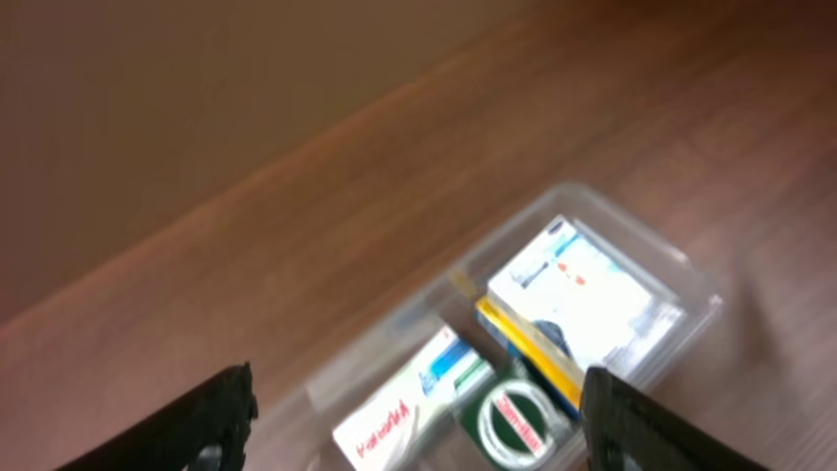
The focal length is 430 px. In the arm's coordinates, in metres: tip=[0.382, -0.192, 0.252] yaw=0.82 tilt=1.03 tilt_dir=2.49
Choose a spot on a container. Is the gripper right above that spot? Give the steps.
Container: pixel (297, 425)
Where the gripper would land: (472, 469)
Offset right in the image ≈ -0.141 m
Offset up in the image ≈ 0.032 m
Image right, in the arm's axes = (cos(yaw), sin(yaw)) = (cos(0.82), sin(0.82)) = (0.682, 0.731)
Image up, in the arm's axes = (-sin(yaw), cos(yaw)) = (-0.731, 0.682)
Move = offset right × image right + offset up × image up = -0.141 × (0.682, 0.731) + 0.032 × (-0.731, 0.682) = (-0.120, -0.081) m
New position = tip + move = (0.382, -0.192) + (-0.120, -0.081) = (0.262, -0.273) m
Distance to move = √((-0.120)² + (-0.081)²) = 0.145 m
Lined up (within 0.02 m)? 0.145 ≥ 0.02, so no
